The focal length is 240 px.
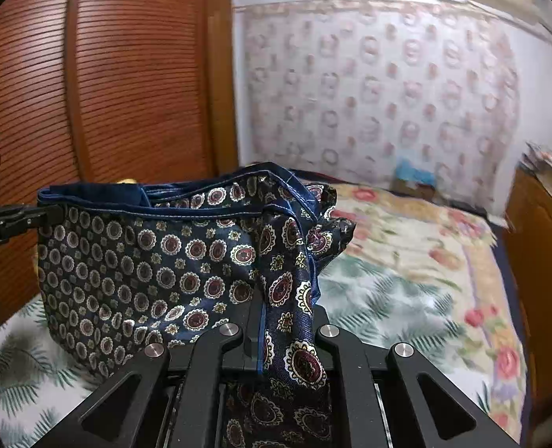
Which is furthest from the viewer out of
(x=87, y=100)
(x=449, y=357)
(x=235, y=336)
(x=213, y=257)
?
(x=87, y=100)

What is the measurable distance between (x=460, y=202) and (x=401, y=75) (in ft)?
3.35

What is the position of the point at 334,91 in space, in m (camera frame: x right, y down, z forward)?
(0.440, -1.000, 1.609)

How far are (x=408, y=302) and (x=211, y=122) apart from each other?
3.966 ft

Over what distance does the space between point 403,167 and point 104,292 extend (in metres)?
1.86

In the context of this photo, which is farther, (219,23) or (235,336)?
(219,23)

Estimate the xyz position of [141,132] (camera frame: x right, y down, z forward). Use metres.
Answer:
(-0.564, -0.380, 0.855)

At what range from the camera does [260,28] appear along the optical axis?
1564 millimetres

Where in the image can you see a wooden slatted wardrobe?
(85, 75)

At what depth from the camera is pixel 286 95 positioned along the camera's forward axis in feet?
5.89

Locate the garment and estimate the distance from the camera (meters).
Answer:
(156, 257), 0.154 meters

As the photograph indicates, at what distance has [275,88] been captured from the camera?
1801 mm

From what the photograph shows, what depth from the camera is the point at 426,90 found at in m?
1.27

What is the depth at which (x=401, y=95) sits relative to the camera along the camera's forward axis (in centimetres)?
139.4

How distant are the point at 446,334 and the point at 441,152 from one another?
1493 mm

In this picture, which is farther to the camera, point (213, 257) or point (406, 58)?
point (406, 58)

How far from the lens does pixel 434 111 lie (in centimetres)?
131.7

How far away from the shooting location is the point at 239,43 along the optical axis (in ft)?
5.59

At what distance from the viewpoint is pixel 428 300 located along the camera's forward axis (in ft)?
1.92
